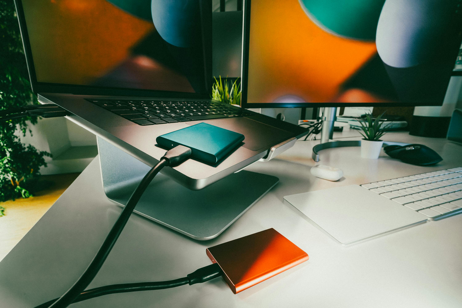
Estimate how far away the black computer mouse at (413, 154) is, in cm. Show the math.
Edge pixels: (384, 150), (442, 158)
Physical span ≈ 16.4 cm
Apparent span = √((442 − 384)² + (158 − 150)²) = 59 px
Focal length ≈ 210 px
Distance from the camera = focal length × physical span / apparent span = 210 × 16.4 / 59 = 58.4 cm
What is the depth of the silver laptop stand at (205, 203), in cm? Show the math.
Edge pixels: (97, 140), (278, 181)
Physical span ≈ 29.2 cm
Apparent span = √((278 − 97)² + (181 − 140)²) = 186 px
Distance from the camera = focal length × physical span / apparent span = 210 × 29.2 / 186 = 33.0 cm
